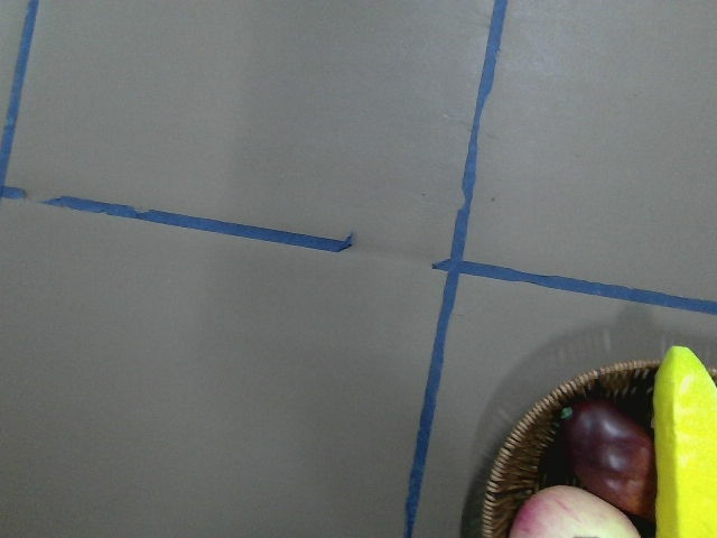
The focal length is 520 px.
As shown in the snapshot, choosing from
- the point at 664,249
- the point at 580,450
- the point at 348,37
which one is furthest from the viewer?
the point at 348,37

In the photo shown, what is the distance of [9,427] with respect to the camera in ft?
1.421

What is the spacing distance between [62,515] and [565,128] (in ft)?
1.691

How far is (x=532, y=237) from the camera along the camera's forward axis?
1.336ft

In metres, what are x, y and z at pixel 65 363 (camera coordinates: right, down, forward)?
(-0.246, 0.081, 0.432)

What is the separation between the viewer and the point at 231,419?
419 millimetres

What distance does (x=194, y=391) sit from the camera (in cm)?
42.3

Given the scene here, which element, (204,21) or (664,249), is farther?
(204,21)

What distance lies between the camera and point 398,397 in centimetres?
40.9

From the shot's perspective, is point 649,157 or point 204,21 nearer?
point 649,157

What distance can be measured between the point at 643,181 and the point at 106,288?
0.441 meters

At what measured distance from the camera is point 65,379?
0.431m

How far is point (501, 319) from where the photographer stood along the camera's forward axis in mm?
406

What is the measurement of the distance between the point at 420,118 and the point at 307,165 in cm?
9.9

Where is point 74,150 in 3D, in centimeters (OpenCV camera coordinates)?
(-24.3, -9.9, 44.1)

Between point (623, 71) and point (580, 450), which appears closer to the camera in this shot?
point (580, 450)

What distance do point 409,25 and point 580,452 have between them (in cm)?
34.8

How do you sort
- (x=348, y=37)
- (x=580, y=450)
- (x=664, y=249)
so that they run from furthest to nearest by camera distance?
(x=348, y=37) > (x=664, y=249) > (x=580, y=450)

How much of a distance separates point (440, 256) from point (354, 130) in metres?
0.124

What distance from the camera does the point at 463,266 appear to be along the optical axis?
410 mm

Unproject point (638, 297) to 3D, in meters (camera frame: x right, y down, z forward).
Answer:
(0.214, 0.023, 0.398)

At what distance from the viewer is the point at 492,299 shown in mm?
407

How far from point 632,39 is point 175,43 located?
14.71 inches
